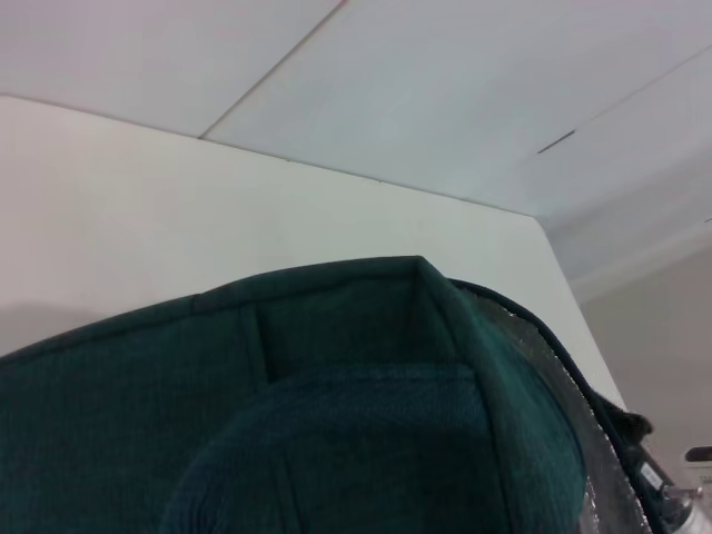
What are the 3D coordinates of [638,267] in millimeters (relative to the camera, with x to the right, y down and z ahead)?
(623, -6, 1474)

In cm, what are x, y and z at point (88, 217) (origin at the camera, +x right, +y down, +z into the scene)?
(-15.3, -3.1, 40.1)

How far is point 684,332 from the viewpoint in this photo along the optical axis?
1.51m

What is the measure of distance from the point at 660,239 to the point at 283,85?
1.07 m

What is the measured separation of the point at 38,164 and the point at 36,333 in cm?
10.4

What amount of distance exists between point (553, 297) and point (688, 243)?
0.68 meters

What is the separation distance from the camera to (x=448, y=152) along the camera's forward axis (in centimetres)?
66.2

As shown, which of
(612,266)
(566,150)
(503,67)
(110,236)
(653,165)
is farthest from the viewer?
(612,266)

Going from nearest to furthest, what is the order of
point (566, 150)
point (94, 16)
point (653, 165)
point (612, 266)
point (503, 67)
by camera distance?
point (94, 16)
point (503, 67)
point (566, 150)
point (653, 165)
point (612, 266)

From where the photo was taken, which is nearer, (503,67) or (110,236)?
(110,236)

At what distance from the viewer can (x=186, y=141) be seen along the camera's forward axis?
49.1 cm

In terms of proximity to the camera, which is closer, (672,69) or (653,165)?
(672,69)

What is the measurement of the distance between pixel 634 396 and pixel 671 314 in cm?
20.6

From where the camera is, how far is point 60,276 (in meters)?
0.37

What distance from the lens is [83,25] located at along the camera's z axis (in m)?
0.36

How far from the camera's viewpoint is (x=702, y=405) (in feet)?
4.88

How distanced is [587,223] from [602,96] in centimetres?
44.0

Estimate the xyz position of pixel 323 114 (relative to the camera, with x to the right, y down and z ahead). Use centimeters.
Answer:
(-2.0, -12.0, 52.0)

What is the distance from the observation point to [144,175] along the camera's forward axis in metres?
0.45

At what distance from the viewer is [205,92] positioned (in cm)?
44.9

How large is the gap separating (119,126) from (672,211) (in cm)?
97.8

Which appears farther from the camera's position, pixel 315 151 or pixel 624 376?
pixel 624 376

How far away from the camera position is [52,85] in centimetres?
39.7
